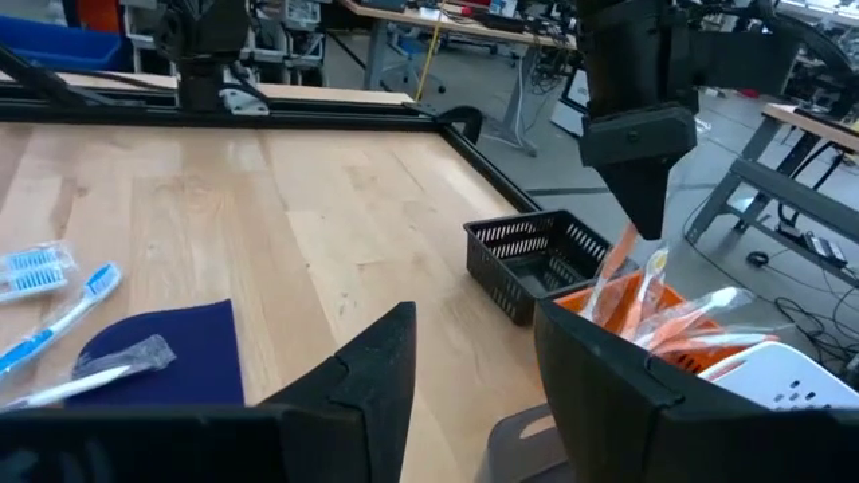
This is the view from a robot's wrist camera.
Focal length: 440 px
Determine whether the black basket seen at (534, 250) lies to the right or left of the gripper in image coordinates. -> right
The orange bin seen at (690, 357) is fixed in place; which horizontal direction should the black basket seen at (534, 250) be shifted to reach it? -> right
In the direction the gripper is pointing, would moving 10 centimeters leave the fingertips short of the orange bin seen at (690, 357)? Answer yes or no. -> yes
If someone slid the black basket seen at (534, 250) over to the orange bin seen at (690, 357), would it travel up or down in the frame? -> down
